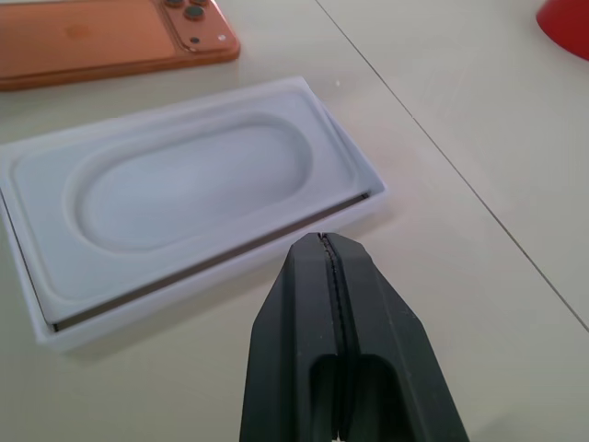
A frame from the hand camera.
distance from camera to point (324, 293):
6.8 centimetres.
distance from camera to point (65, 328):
15.6 centimetres.
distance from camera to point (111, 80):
24.7 centimetres.
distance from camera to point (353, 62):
31.1 centimetres.
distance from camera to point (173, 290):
17.1 centimetres.
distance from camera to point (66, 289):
16.4 centimetres.
